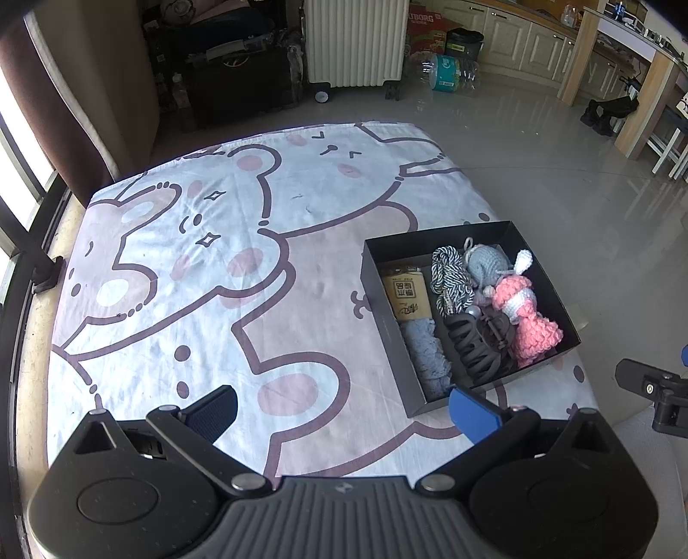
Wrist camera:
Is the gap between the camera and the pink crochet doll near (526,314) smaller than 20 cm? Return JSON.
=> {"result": false}
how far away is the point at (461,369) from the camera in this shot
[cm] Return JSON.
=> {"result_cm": 32.3}
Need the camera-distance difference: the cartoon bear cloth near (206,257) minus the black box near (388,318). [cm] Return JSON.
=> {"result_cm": 9.5}
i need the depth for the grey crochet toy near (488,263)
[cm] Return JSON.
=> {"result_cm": 33.3}
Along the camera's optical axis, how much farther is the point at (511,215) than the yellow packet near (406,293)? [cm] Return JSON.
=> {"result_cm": 36.0}
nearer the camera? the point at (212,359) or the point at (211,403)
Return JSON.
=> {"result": "point at (211,403)"}
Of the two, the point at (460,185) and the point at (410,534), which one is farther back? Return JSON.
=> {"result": "point at (460,185)"}
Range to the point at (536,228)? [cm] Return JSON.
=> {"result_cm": 67.7}
